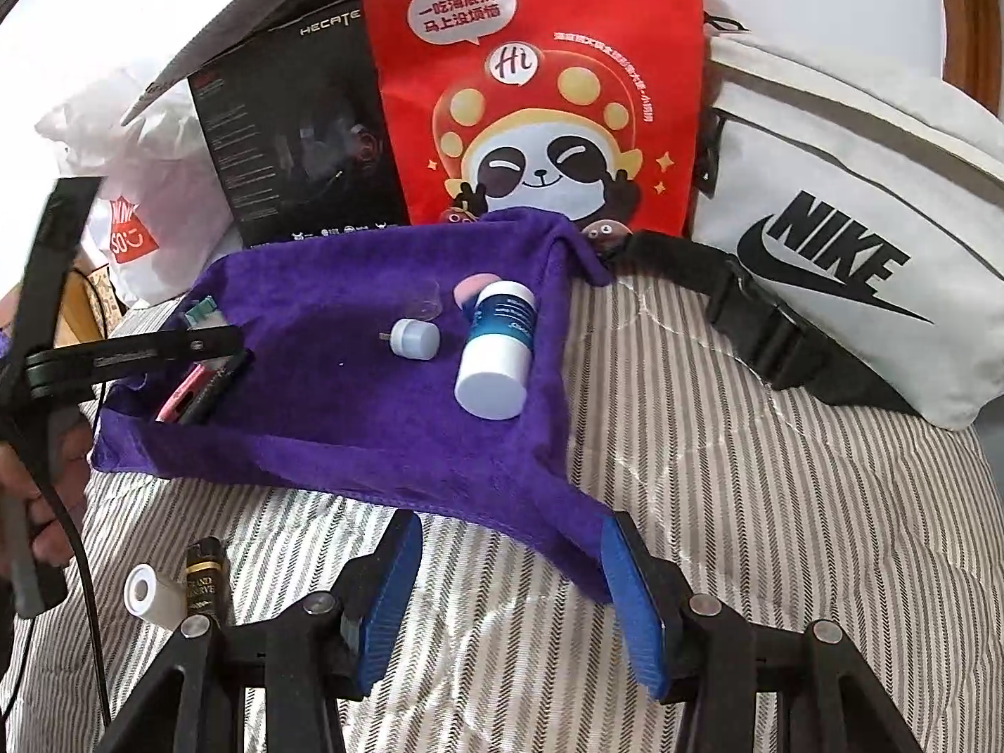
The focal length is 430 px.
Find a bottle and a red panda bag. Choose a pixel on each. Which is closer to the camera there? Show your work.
Bottle: pixel (493, 375), depth ≈ 19.6 cm
Red panda bag: pixel (539, 67), depth ≈ 22.0 cm
Comparison: 19.6 < 22.0
Answer: bottle
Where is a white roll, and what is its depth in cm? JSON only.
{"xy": [169, 613], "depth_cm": 15.1}
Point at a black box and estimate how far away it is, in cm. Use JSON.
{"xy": [290, 105], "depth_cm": 26.3}
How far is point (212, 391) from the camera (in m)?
0.25
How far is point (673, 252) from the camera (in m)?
0.28
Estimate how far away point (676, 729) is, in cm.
12.2
